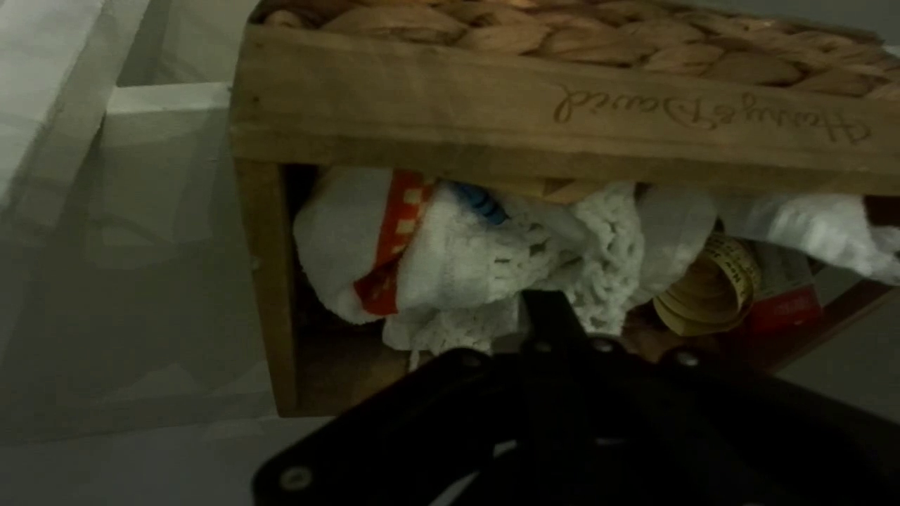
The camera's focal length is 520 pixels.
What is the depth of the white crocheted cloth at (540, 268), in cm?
20.5
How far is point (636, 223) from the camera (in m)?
0.192
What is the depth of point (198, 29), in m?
0.518
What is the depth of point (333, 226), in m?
0.195
